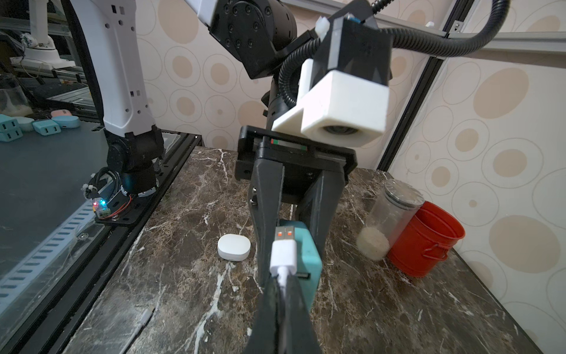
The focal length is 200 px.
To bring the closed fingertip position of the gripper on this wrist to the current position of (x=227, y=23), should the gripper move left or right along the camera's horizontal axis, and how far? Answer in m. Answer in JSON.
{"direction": "left", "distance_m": 0.052}

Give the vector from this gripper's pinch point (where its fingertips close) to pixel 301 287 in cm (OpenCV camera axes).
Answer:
(1.1, 1.0, 2.1)

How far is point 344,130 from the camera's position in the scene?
0.308ft

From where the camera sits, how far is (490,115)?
0.478m

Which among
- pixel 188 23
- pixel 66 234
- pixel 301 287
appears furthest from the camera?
pixel 188 23

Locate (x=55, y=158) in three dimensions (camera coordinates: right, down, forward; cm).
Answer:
(-56.0, -4.0, 48.7)

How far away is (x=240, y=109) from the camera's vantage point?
68.1 cm

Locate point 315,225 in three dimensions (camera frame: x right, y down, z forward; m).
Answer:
(0.024, 0.034, 0.144)

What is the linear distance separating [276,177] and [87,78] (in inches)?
15.05

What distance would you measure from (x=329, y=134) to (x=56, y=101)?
43.90 inches

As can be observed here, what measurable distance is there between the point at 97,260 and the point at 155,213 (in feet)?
0.377

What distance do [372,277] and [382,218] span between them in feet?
0.367

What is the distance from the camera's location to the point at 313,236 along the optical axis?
14.2cm

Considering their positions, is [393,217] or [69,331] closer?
[69,331]

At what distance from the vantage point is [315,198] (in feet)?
0.491

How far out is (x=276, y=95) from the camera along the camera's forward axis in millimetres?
207

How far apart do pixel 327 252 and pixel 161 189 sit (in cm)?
40.5

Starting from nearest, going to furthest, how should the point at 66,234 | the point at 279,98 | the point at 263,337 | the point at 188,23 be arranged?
1. the point at 263,337
2. the point at 279,98
3. the point at 66,234
4. the point at 188,23

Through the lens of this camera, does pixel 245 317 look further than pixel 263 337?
Yes

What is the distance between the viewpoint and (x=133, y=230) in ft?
1.224

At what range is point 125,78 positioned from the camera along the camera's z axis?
308 millimetres

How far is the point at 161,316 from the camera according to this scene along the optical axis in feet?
0.913

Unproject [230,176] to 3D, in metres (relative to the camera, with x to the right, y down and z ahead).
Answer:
(-0.147, 0.001, 0.562)

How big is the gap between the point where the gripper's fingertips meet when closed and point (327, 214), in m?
0.065

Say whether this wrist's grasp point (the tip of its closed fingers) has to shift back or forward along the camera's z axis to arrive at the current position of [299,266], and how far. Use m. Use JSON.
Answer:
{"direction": "forward", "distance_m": 0.018}

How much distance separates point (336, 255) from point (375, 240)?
0.083 m

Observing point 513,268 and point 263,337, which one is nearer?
point 263,337
